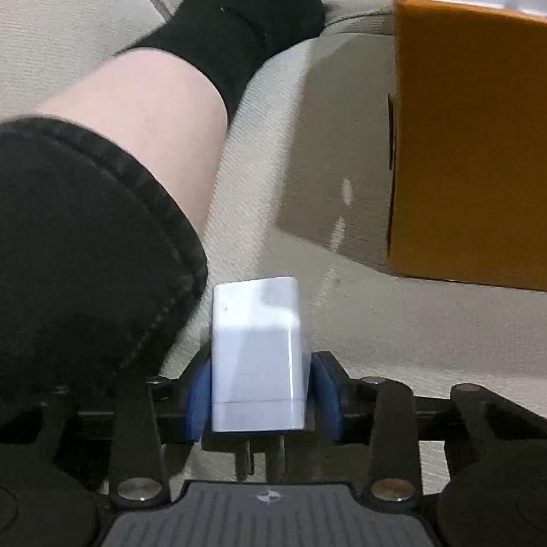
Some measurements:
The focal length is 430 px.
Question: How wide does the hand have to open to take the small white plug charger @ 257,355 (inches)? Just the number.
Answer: 1.2

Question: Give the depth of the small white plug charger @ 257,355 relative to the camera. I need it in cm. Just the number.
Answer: 13.3

